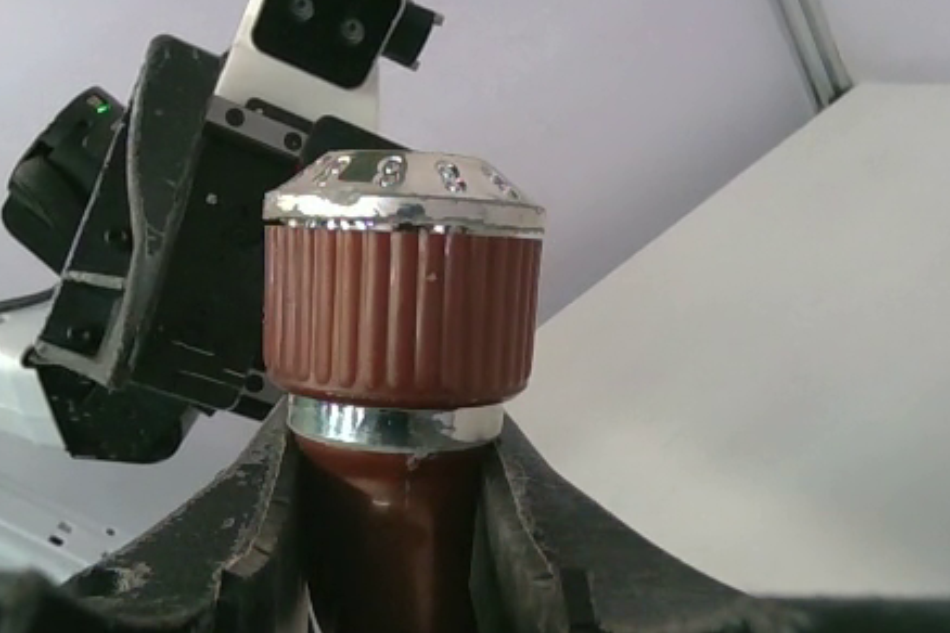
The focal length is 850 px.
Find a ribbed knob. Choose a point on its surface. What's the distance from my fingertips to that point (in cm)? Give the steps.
Where the fingertips would meet: at (395, 416), depth ≈ 14.9 cm
Ribbed knob: at (402, 256), depth ≈ 10.7 cm
Ahead = object depth − fingertip depth = 10.7 − 14.9 = -4.2 cm
Right of the fingertips ≈ 0.1 cm
Down from the fingertips ≈ -2.5 cm
Straight-line distance = √(ahead² + right² + down²) = √((-4.2)² + 0.1² + (-2.5)²) = 4.9 cm
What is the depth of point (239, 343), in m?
0.258
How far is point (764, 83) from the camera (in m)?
0.902
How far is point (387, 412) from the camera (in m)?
0.110
